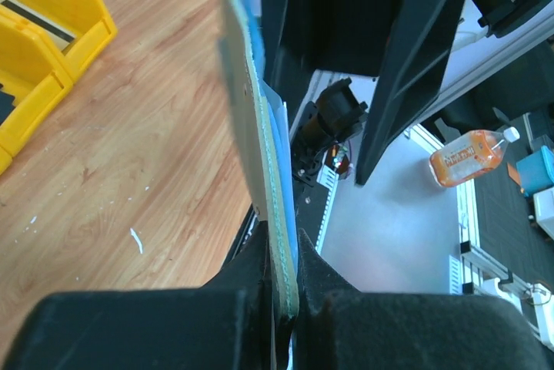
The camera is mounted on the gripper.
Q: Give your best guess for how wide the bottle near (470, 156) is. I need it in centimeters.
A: 10 centimeters.
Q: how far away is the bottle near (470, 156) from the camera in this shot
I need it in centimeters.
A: 78 centimeters.
